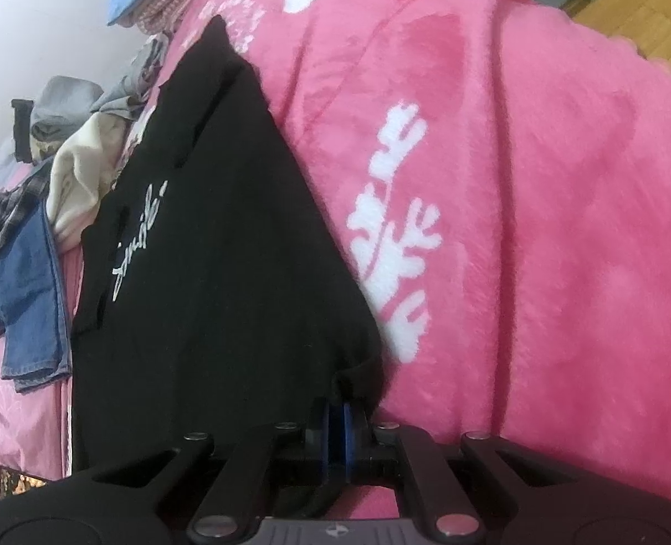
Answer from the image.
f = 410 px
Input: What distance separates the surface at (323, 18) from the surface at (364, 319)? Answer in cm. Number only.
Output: 21.9
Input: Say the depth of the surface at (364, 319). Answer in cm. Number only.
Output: 15.3
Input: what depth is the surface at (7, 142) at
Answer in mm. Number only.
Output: 807
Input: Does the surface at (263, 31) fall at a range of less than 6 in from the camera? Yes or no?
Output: No
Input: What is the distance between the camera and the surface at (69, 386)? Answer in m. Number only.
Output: 0.558
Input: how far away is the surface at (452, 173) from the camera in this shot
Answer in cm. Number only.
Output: 14.3
